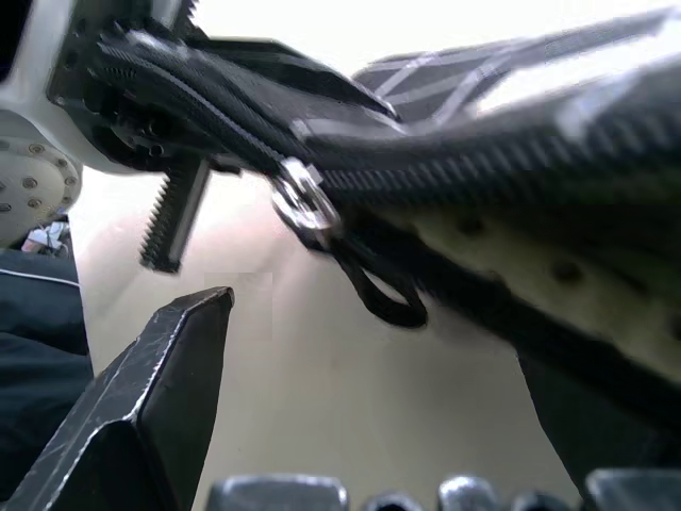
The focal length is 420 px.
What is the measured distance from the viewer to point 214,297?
8.8 cm

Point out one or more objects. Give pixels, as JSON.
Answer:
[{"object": "zipper strap", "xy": [384, 299]}]

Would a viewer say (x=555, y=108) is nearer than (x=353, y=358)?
Yes

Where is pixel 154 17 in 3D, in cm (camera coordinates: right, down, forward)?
(-4.8, -6.3, 11.0)

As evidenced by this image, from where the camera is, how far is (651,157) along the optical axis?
1.82 inches

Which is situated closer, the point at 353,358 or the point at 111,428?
the point at 111,428

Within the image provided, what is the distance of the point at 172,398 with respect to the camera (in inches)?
2.54

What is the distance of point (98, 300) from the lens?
0.770 feet

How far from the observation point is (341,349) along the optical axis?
0.14m

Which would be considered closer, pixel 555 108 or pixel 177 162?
pixel 555 108

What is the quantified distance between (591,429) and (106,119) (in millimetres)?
131

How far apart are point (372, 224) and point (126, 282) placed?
0.642 feet

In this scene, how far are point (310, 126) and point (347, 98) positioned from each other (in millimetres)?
27

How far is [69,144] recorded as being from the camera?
124 millimetres

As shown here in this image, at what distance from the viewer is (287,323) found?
0.498 ft

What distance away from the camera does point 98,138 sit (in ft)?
0.40

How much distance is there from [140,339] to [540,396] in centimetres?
7.5

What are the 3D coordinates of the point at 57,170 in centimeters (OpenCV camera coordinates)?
(-12.1, -3.7, 18.2)
